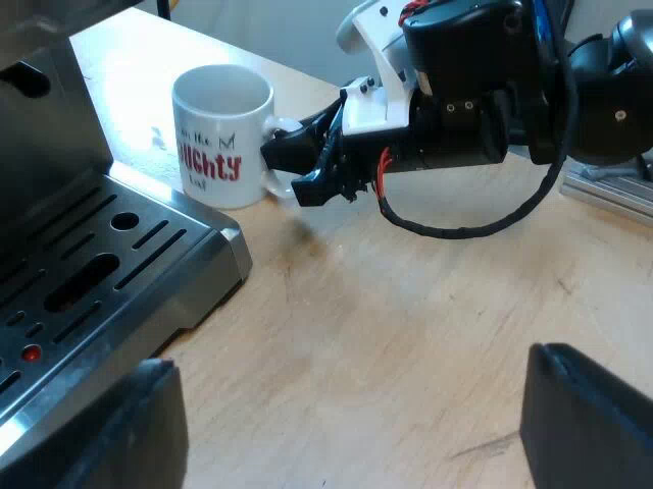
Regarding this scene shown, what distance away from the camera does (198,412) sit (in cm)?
39.8

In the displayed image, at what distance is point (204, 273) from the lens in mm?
417

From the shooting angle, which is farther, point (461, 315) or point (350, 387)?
point (461, 315)

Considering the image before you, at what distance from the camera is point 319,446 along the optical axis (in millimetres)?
389

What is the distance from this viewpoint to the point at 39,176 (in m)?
0.42

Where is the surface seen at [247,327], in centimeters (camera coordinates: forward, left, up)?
(44.8, 6.3, -4.9)

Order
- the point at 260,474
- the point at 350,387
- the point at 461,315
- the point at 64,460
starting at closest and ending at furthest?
the point at 64,460
the point at 260,474
the point at 350,387
the point at 461,315

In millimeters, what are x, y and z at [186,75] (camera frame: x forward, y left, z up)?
(499, 119, 148)

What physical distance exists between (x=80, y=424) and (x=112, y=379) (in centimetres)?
30.3

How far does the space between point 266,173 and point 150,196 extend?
10.9 cm

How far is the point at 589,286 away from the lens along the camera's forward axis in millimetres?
506

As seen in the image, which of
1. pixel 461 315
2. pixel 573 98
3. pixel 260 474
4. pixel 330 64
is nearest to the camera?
pixel 573 98

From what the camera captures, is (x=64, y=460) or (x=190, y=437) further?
(x=190, y=437)

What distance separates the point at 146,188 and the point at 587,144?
302 millimetres

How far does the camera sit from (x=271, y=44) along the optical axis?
4.802ft

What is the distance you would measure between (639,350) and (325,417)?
24.3 cm

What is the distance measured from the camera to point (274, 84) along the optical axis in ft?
2.23

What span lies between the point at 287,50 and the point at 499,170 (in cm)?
98.3

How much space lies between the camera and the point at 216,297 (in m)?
0.44

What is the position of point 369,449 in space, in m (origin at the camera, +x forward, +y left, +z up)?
(0.391, -0.022, -0.120)

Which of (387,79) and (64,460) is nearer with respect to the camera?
(64,460)

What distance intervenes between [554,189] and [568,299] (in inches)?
5.49

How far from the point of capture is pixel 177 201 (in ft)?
1.49
